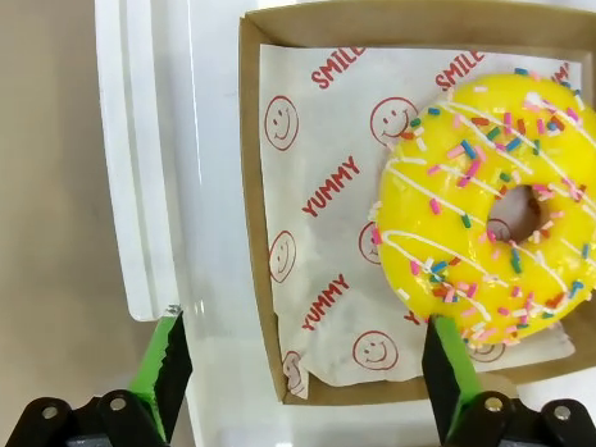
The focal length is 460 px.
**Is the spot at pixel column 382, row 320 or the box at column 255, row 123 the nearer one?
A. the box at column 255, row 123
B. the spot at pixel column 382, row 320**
A

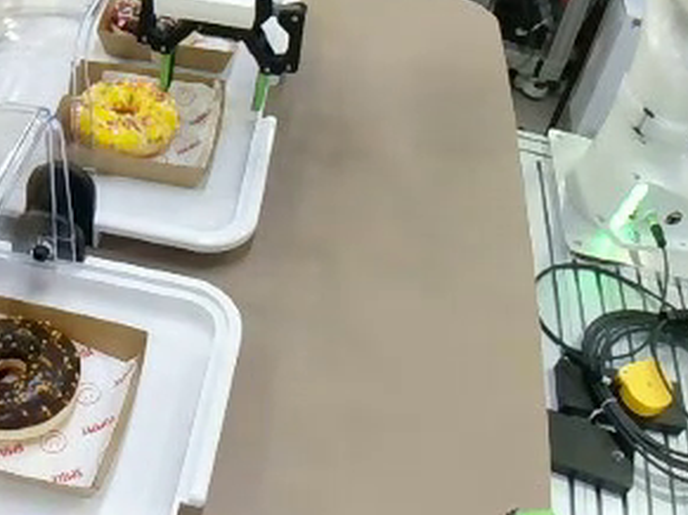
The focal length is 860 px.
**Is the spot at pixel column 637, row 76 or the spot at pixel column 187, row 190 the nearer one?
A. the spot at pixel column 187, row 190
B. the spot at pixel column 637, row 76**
A

